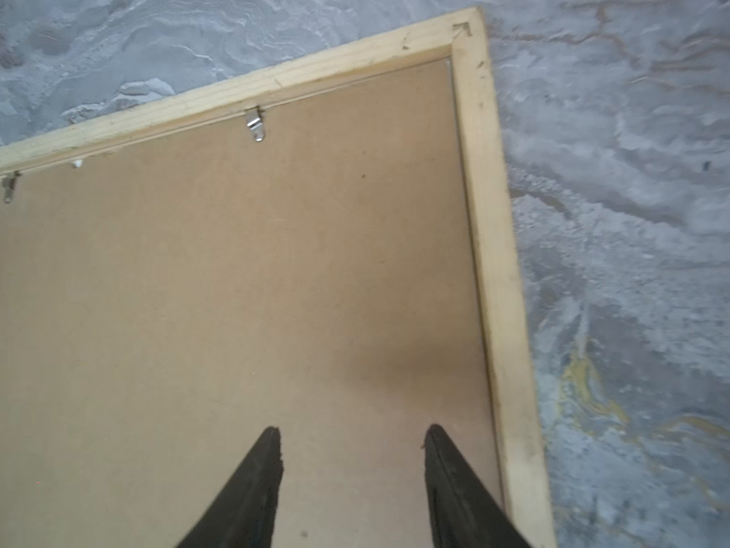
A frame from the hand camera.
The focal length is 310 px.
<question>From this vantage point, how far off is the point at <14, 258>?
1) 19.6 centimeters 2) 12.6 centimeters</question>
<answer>1</answer>
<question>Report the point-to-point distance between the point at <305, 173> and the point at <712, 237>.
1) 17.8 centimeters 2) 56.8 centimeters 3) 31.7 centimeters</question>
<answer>1</answer>
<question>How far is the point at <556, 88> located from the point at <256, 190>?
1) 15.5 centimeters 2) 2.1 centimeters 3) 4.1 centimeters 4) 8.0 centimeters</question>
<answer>1</answer>
